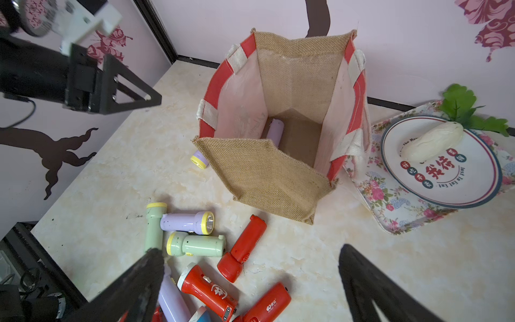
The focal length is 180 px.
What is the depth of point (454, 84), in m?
0.422
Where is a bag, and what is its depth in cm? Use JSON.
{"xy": [297, 81], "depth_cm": 36.4}
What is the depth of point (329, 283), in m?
0.340
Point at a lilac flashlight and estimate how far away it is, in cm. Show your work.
Location: (199, 223)
Edge pixels: (160, 223), (214, 223)
Size in the image = 214 - 160 = 54 px
Actual size ≈ 12.5 cm
Depth = focal length · actual size / size in the image = 180 · 12.5 / 54 = 41.7 cm
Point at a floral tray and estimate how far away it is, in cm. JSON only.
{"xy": [401, 211], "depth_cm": 36.6}
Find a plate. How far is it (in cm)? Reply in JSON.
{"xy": [456, 180], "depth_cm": 36.6}
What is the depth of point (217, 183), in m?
0.472
